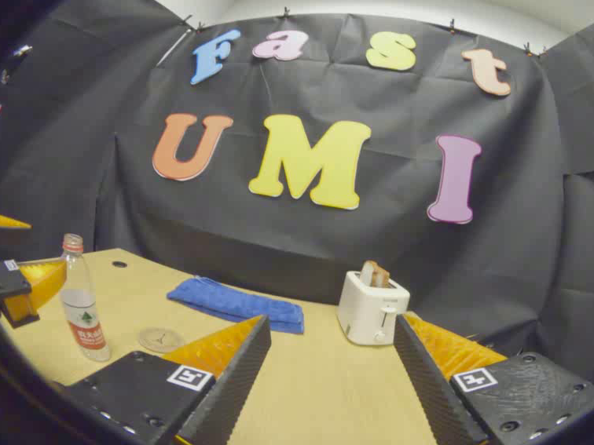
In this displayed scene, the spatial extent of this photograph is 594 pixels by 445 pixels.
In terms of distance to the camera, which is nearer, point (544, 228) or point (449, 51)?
point (544, 228)

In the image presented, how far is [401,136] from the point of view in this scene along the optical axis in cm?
68.4

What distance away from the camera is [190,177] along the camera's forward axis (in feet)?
2.694

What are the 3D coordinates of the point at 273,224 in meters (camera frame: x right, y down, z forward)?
(-0.071, 0.006, 0.771)

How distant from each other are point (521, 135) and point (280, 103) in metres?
0.828

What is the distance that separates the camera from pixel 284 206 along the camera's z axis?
2.529 ft

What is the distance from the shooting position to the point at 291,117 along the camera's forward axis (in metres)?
0.775

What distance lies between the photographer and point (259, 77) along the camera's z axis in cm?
80.7

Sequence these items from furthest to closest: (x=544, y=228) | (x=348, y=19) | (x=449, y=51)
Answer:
(x=348, y=19)
(x=449, y=51)
(x=544, y=228)

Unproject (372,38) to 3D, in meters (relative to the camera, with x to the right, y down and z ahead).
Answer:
(0.260, -0.813, 0.710)

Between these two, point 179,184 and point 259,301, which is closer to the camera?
point 259,301

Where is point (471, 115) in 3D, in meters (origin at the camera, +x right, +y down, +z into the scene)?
(0.543, -0.382, 0.594)

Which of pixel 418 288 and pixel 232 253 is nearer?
pixel 418 288

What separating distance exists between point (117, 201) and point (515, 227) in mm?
1425

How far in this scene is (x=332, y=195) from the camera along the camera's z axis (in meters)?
0.737

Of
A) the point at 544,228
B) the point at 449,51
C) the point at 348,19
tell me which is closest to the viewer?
the point at 544,228

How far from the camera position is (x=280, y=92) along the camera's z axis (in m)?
0.786

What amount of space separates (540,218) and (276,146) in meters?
0.882

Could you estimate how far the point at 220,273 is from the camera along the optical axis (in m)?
0.812

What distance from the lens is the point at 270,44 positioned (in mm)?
809

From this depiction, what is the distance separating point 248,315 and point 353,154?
1.926ft

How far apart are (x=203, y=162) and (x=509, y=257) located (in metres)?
1.044

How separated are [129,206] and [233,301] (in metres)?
0.631
